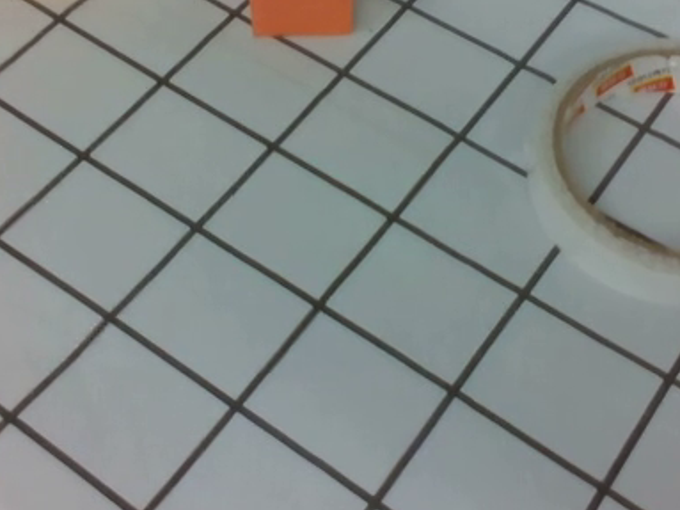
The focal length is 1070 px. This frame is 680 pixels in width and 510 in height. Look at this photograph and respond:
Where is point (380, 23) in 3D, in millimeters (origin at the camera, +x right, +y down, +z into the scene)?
(15, -86, 397)

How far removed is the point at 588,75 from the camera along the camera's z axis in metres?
0.37

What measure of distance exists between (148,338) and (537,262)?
0.411 ft

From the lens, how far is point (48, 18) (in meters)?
0.39

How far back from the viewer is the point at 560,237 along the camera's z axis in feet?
1.13

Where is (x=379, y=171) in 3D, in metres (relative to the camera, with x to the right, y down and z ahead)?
(0.013, -0.028, 0.362)

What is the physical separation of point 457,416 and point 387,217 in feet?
0.23

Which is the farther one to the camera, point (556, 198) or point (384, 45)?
point (384, 45)

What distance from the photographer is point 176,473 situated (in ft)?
1.01

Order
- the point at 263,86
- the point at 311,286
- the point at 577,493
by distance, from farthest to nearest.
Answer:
1. the point at 263,86
2. the point at 311,286
3. the point at 577,493

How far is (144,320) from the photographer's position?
0.33 meters

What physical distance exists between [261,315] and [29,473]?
8.1 centimetres

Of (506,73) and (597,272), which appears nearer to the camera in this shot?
(597,272)

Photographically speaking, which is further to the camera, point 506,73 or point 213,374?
point 506,73

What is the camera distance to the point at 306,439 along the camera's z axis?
1.027 ft

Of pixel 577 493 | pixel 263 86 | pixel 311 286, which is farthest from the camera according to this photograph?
pixel 263 86

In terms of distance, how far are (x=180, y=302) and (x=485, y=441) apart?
10.2 centimetres

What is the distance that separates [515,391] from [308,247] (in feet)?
0.26

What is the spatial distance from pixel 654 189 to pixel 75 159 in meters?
0.20

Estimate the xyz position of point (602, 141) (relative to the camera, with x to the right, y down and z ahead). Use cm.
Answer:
(9.0, -3.9, 36.9)

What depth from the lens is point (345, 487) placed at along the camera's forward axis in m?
0.31

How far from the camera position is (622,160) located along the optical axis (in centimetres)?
36.6

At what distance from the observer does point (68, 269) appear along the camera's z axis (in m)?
0.34
